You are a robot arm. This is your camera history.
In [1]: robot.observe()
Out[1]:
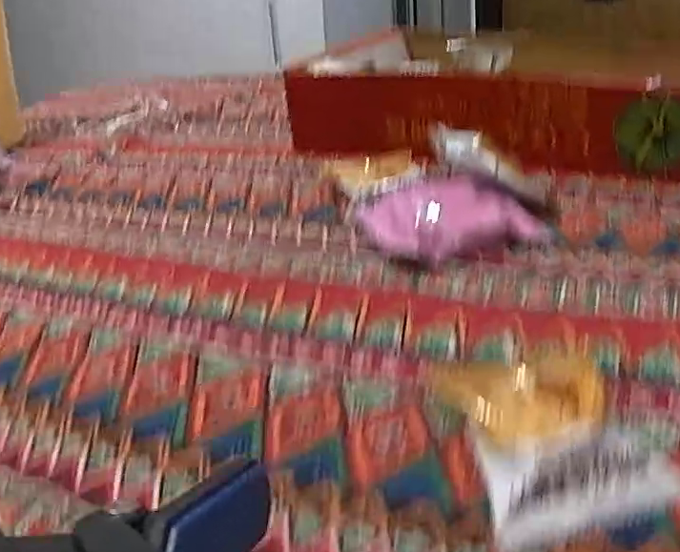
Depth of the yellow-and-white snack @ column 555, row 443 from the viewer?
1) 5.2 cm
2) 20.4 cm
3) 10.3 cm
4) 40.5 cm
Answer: 2
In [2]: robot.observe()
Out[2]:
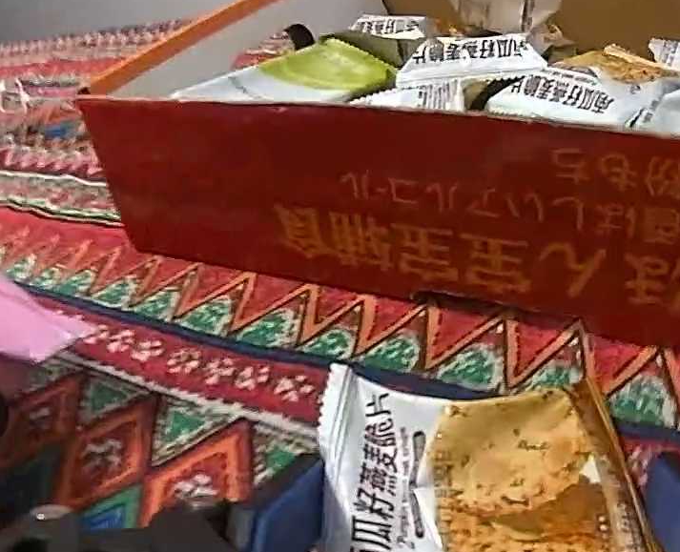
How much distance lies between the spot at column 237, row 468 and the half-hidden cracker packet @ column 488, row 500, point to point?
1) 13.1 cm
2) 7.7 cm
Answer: 2
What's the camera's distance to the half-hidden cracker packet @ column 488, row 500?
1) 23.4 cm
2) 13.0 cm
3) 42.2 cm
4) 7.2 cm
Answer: 2
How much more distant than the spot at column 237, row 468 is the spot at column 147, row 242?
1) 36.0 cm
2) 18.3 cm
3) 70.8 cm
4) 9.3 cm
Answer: 4
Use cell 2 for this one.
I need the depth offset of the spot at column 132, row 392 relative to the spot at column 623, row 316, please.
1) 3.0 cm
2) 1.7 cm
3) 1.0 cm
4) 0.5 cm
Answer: 1
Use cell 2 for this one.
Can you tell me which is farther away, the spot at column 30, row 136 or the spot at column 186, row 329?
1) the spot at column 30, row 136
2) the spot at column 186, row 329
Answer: 1
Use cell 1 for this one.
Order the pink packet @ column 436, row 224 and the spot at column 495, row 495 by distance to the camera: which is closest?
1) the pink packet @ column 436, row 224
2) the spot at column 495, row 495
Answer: 2
